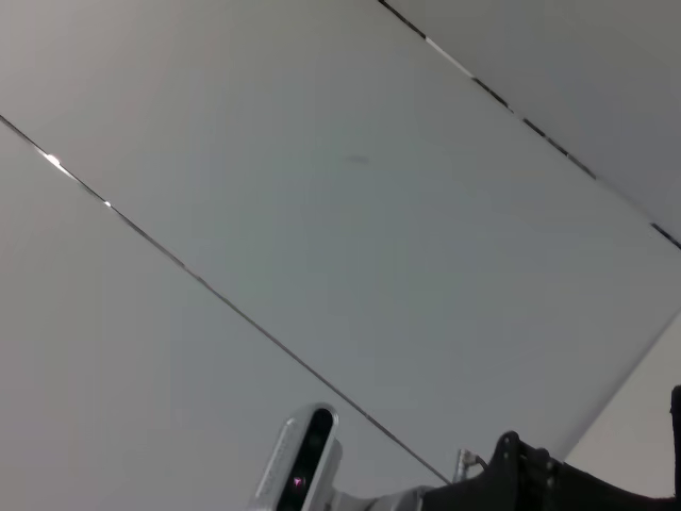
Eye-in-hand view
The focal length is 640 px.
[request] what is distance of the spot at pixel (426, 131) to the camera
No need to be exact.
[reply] 0.80 metres.
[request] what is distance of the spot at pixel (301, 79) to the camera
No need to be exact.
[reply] 0.80 metres.
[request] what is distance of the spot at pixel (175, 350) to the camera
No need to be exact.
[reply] 0.78 metres.
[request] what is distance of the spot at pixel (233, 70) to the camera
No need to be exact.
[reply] 0.80 metres.
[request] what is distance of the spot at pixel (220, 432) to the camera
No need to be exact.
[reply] 0.78 metres.
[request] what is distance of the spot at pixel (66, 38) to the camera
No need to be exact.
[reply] 0.80 metres.
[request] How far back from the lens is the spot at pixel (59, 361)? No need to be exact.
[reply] 0.78 metres.
